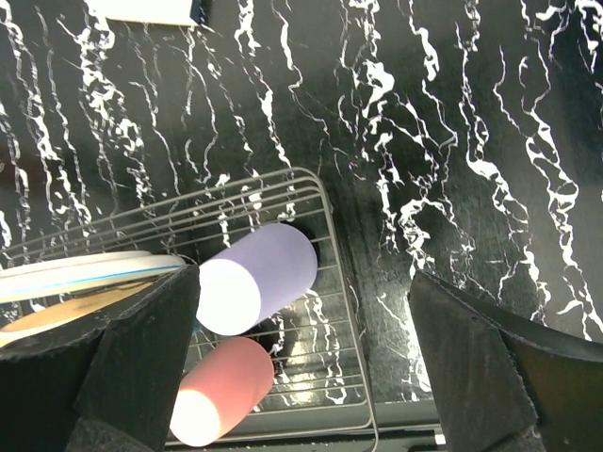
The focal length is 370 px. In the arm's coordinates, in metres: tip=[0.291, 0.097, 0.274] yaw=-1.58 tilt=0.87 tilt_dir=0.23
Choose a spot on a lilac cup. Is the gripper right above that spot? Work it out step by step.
Lilac cup: pixel (254, 278)
Going straight down, the gripper lands at: (368, 238)
Gap right in the picture ≈ -0.067 m
Gap up in the picture ≈ -0.021 m
Picture right, in the arm's axes = (cos(yaw), sin(yaw)) = (cos(-1.58), sin(-1.58)) = (-0.009, -1.000)
Picture up, in the arm's axes = (-sin(yaw), cos(yaw)) = (1.000, -0.009)
Move = gap right × picture right + gap up × picture up = -0.067 × (-0.009, -1.000) + (-0.021) × (1.000, -0.009) = (-0.020, 0.067) m
New position = tip + move = (0.291, 0.097) + (-0.020, 0.067) = (0.271, 0.164) m
Length of the move = √((-0.020)² + 0.067²) = 0.070 m
Lined up (within 0.02 m)? 0.070 ≥ 0.02, so no
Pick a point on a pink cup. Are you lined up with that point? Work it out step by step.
Pink cup: pixel (221, 391)
Going straight down, the gripper lands at: (368, 238)
Gap right in the picture ≈ -0.118 m
Gap up in the picture ≈ -0.131 m
Picture right, in the arm's axes = (cos(yaw), sin(yaw)) = (cos(-1.58), sin(-1.58)) = (-0.009, -1.000)
Picture up, in the arm's axes = (-sin(yaw), cos(yaw)) = (1.000, -0.009)
Move = gap right × picture right + gap up × picture up = -0.118 × (-0.009, -1.000) + (-0.131) × (1.000, -0.009) = (-0.130, 0.119) m
New position = tip + move = (0.291, 0.097) + (-0.130, 0.119) = (0.161, 0.216) m
Length of the move = √((-0.130)² + 0.119²) = 0.176 m
Lined up (within 0.02 m)? 0.176 ≥ 0.02, so no
